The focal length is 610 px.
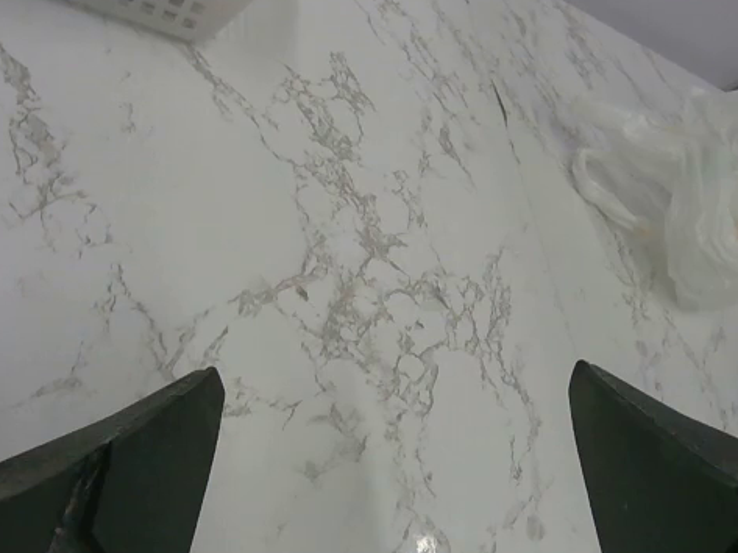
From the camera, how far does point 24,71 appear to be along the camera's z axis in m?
0.29

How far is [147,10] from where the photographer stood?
1.042 feet

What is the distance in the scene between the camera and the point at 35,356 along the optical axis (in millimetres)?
235

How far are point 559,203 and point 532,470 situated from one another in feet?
0.75

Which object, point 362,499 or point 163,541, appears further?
point 362,499

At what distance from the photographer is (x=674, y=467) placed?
91mm

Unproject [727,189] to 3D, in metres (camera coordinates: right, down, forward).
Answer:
(0.261, -0.063, 0.433)

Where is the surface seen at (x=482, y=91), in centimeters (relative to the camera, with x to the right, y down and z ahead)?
(9.3, -15.0, 50.0)

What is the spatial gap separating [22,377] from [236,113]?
0.18 meters

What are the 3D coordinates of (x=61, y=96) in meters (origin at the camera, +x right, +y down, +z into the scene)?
(-0.143, -0.084, 0.293)

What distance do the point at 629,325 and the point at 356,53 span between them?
0.28 m

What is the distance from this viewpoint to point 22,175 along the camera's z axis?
0.871 ft

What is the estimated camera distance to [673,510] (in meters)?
0.09

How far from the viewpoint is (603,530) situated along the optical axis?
12.1cm

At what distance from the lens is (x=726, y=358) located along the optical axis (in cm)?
51.7

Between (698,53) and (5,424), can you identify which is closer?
(5,424)

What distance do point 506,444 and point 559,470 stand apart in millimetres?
41

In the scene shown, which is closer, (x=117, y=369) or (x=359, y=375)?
(x=117, y=369)

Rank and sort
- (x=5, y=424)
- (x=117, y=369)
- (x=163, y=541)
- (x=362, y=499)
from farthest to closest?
(x=362, y=499), (x=117, y=369), (x=5, y=424), (x=163, y=541)

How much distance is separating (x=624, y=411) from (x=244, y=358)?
197mm

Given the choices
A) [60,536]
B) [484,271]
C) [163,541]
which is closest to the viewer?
[60,536]

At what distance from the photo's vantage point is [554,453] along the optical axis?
354mm

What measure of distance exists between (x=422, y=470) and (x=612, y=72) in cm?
54.3
